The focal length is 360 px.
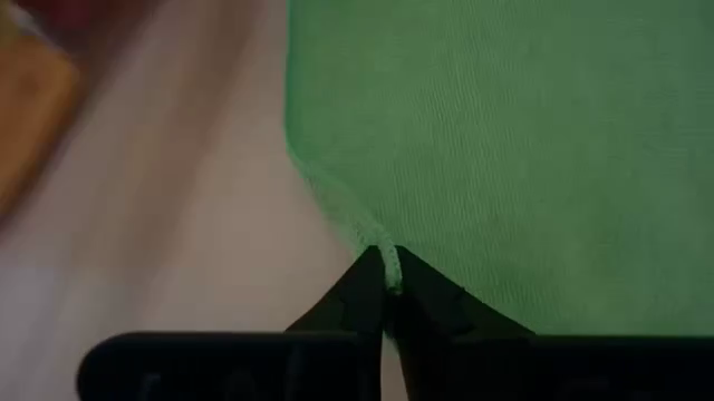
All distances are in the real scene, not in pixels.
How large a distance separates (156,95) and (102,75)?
38 millimetres

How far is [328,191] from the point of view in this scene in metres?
0.138

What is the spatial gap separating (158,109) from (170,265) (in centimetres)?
7.4

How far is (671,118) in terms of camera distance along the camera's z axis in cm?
12.5

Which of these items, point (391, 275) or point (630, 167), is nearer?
point (391, 275)

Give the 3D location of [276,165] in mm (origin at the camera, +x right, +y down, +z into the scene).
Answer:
(-34, -16, 147)

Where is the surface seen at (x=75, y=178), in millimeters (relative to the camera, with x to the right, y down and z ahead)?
(-131, -12, 165)

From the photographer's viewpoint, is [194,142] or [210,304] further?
[194,142]

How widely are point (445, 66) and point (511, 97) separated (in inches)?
1.13

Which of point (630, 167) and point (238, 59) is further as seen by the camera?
point (238, 59)

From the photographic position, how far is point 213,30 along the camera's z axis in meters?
0.173

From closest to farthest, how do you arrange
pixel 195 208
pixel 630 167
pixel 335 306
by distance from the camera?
1. pixel 335 306
2. pixel 630 167
3. pixel 195 208

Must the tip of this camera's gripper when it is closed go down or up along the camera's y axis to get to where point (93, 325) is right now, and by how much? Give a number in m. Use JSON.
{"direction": "down", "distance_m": 0.030}

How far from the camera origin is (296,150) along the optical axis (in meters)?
0.146

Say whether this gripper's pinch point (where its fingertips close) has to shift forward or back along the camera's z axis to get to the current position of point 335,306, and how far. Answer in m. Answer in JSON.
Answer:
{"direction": "back", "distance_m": 0.042}

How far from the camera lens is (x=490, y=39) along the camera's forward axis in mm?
144

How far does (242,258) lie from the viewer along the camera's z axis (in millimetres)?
139

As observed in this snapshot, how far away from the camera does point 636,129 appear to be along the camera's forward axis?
0.126 m

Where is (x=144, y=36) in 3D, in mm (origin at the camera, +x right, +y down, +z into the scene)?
(-109, -85, 181)

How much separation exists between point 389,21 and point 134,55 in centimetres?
12.8

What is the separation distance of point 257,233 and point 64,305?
0.290 ft

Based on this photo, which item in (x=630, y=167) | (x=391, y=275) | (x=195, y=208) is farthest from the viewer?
(x=195, y=208)

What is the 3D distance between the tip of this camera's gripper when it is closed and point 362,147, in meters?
0.052

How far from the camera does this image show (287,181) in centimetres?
14.4

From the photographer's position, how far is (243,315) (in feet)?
0.436

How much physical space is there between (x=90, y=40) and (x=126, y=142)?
0.231ft

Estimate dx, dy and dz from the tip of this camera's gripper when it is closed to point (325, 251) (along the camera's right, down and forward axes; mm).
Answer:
(-23, -2, 24)
